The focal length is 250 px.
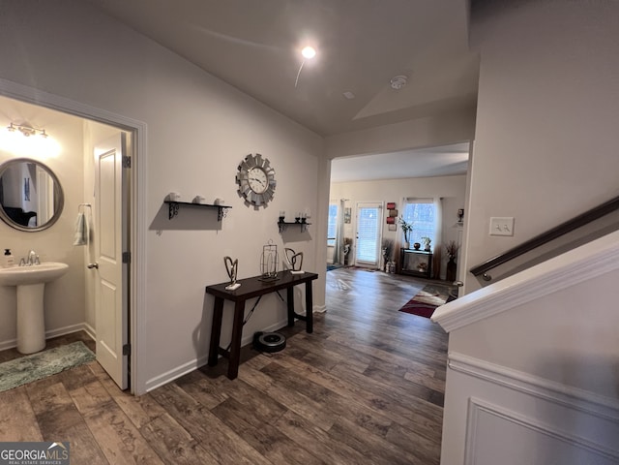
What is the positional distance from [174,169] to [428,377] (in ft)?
9.58

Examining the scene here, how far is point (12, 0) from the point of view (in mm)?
1321

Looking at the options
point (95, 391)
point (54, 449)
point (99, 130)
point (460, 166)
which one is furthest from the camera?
point (460, 166)

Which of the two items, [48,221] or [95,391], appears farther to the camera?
[48,221]

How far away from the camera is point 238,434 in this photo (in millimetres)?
1612

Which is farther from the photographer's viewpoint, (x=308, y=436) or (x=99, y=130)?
(x=99, y=130)

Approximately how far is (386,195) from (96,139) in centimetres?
658

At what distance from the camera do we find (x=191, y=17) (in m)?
1.65

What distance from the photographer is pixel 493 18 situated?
69.7 inches

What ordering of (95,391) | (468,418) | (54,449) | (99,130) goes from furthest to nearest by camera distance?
1. (99,130)
2. (95,391)
3. (54,449)
4. (468,418)

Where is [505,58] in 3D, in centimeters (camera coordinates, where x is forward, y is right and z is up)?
(174, 139, 123)

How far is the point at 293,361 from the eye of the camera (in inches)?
97.0

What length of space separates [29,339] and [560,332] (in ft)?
12.9

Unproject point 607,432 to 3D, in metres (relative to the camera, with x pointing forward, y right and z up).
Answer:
(0.69, 0.84, -0.57)

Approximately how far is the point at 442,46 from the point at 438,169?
4.24 m

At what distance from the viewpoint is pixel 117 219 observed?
1.95 metres

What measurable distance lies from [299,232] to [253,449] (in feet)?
7.74

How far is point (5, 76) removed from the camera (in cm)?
131

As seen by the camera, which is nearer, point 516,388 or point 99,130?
point 516,388

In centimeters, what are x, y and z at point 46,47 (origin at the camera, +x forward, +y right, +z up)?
(143, -153, 107)

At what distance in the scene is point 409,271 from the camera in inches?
268

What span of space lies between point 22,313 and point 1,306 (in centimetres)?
28

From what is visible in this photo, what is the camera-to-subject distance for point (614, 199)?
1.42 metres
